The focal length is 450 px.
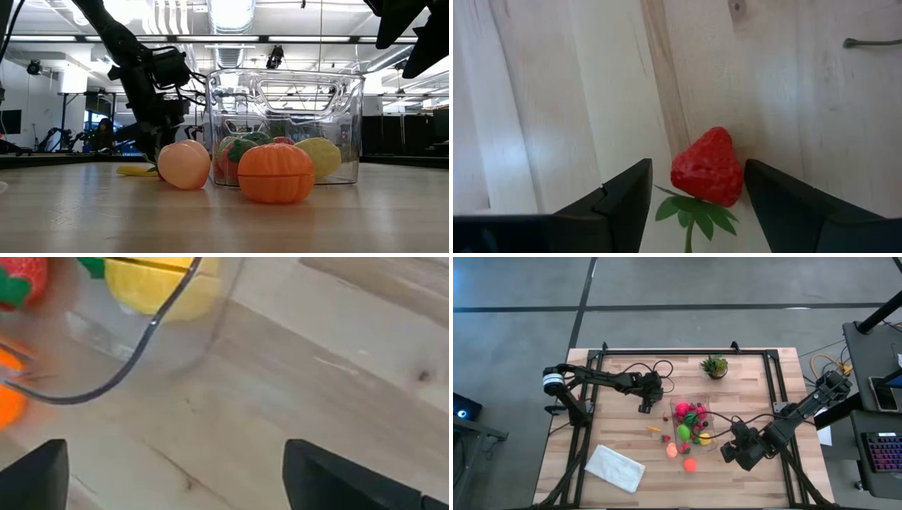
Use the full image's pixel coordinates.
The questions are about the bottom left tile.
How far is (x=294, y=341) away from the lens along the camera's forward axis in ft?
0.75

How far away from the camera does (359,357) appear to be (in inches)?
8.72

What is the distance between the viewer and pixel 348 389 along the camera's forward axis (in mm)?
222

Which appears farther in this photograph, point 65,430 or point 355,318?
point 65,430

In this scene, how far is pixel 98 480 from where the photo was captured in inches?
9.67

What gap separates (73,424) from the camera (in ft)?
0.82

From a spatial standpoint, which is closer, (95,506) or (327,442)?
(327,442)

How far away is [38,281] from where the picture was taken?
23.1 cm

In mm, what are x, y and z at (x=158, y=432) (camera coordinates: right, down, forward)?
(-36, 26, 240)

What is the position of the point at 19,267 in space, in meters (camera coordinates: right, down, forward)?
(-0.106, -0.061, 0.221)

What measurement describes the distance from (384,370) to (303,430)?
4.5 cm

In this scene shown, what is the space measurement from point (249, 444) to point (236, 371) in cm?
3.7

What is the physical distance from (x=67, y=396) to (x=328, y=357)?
0.461 feet

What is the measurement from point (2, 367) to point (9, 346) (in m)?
0.02

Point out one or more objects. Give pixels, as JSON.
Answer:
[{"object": "tupperware", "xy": [175, 286]}]

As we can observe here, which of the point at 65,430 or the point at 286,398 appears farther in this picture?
the point at 65,430

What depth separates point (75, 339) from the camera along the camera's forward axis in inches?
9.88

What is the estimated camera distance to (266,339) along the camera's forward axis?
0.23 meters
